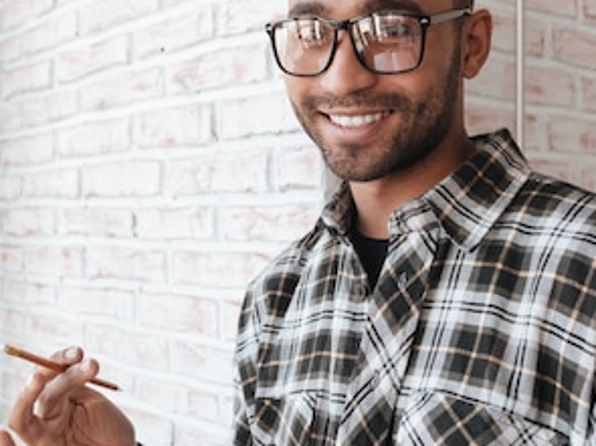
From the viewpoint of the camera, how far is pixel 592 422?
0.69m

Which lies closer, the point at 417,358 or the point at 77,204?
the point at 417,358

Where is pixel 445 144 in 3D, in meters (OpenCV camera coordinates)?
(0.15, -0.08, 0.86)

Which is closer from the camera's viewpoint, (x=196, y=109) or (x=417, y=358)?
(x=417, y=358)

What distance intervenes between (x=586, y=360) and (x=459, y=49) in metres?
0.32

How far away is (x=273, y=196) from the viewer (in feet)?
4.07

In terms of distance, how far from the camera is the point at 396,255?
0.83 metres

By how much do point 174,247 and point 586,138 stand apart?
2.41ft

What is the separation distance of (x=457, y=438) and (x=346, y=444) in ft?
0.35

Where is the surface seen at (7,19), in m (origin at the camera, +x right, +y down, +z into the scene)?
(-0.67, -0.47, 1.99)

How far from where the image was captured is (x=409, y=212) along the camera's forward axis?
824mm

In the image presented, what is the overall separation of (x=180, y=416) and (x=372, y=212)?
69 cm

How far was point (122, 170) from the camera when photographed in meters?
1.59

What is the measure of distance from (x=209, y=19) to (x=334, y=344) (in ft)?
2.28

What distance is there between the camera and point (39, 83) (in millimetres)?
1866

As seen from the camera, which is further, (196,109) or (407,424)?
(196,109)

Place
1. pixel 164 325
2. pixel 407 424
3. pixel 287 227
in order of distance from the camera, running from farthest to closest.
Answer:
pixel 164 325 > pixel 287 227 > pixel 407 424

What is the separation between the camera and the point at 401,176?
86 centimetres

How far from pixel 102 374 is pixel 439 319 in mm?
1001

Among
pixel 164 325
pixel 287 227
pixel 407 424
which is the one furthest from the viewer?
pixel 164 325

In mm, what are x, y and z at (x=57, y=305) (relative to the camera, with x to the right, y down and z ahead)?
(-506, 175, 1802)

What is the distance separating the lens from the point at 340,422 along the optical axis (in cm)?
80

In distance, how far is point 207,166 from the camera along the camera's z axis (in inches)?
53.9
